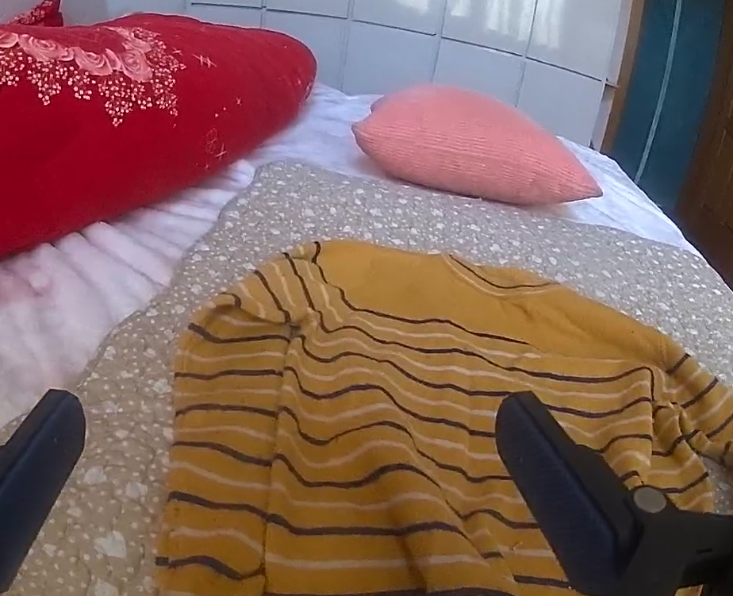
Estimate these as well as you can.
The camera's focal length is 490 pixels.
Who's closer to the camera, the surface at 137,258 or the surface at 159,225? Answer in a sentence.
Between the surface at 137,258 and the surface at 159,225, the one that comes first in depth is the surface at 137,258.

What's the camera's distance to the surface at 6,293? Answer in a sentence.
The surface at 6,293 lies at roughly 361 mm from the camera.

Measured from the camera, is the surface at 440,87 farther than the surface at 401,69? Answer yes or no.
no

